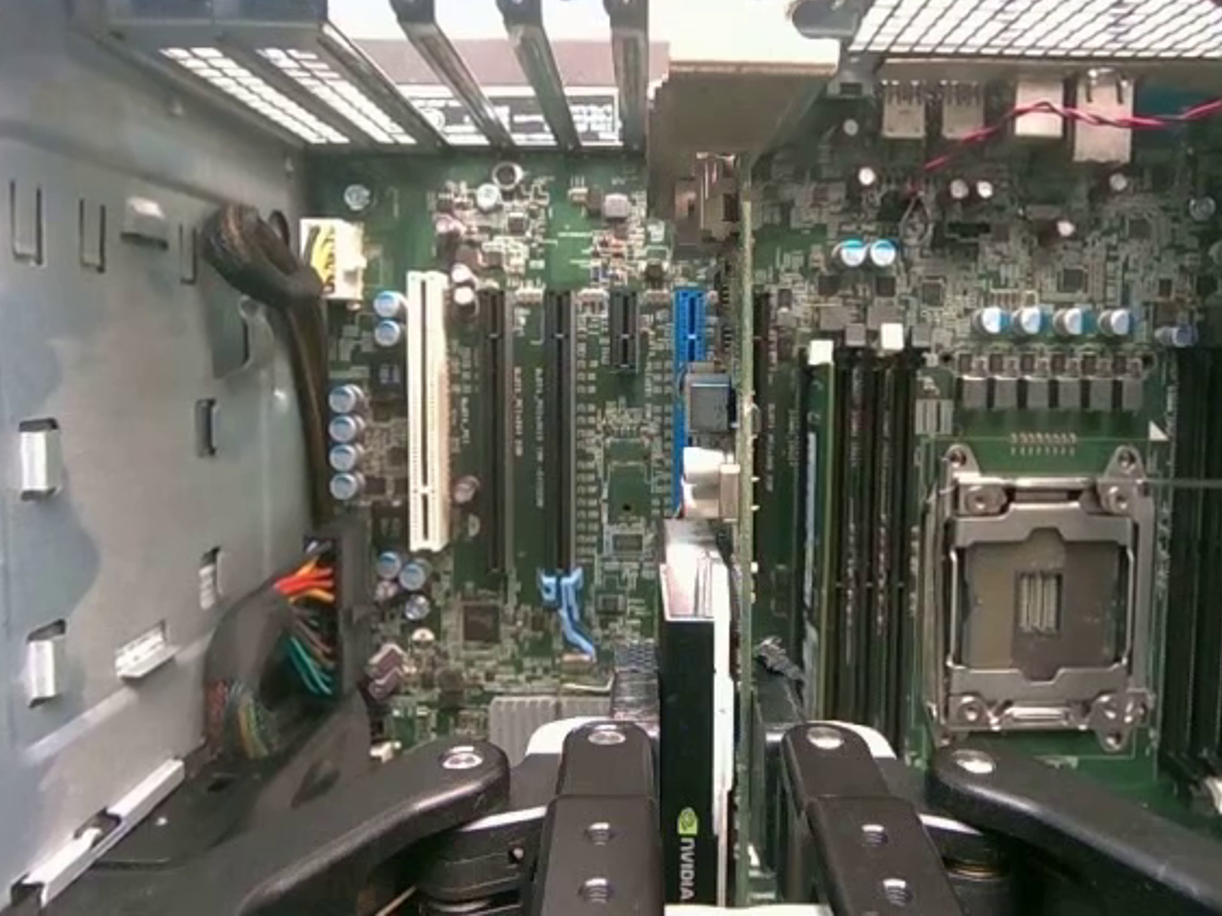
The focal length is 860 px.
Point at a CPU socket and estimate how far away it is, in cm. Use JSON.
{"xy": [1036, 558], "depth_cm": 27.7}
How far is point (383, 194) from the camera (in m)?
0.269
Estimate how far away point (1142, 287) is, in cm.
27.4
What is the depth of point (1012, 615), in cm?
27.8
